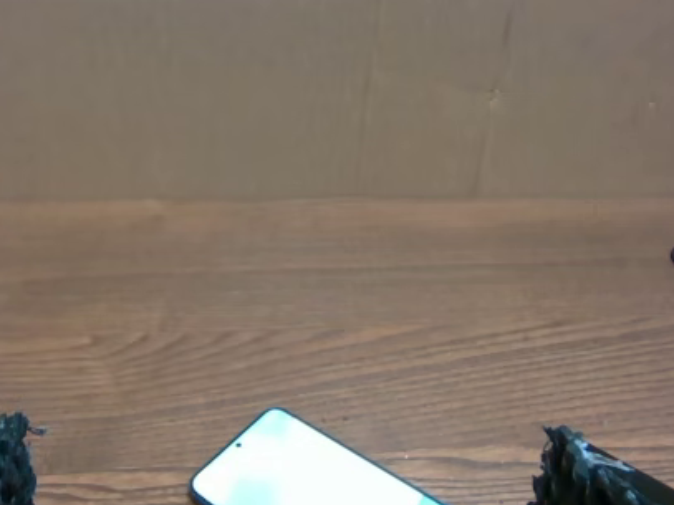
how far forward along the approach axis is the phone relative to the finger tips
a. 36.3 centimeters
b. 12.3 centimeters
c. 62.4 centimeters
d. 21.1 centimeters
b. 12.3 centimeters
Give me the side offset to the phone, measured from the fingertips. (Unit: centimetres)
Right 0.9 centimeters
